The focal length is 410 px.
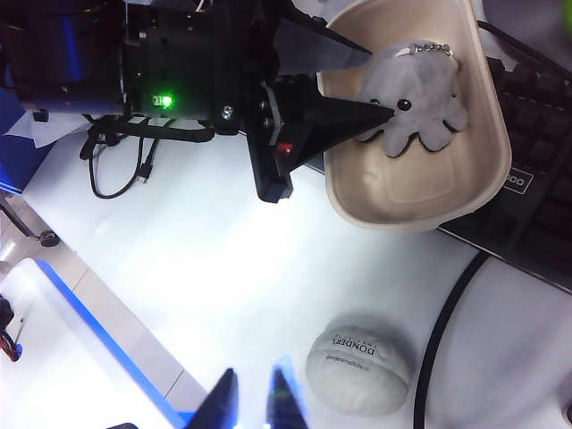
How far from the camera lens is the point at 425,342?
0.304 metres

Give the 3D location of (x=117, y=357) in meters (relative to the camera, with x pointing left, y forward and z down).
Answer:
(0.183, 0.430, 0.152)

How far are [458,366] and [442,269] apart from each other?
0.070 metres

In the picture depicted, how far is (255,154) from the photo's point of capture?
8.15 inches

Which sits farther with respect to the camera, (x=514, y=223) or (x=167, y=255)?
(x=167, y=255)

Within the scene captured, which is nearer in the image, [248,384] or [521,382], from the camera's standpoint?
[521,382]

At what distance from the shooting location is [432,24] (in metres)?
0.315

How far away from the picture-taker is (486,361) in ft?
0.931

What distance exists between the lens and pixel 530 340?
27.7 cm

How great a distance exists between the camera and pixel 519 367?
275mm

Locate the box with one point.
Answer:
(483, 179)

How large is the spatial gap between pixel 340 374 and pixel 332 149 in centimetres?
15.5

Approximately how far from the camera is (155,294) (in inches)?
16.74

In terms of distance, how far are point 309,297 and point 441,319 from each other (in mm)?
109

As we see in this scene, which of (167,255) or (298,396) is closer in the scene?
(298,396)

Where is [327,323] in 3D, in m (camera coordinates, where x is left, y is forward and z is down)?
(-0.030, 0.339, 0.092)

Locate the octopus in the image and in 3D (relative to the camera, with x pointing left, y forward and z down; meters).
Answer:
(416, 98), at (-0.083, 0.272, -0.076)

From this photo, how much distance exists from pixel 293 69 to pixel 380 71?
0.059m

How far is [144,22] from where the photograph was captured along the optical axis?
18.7cm
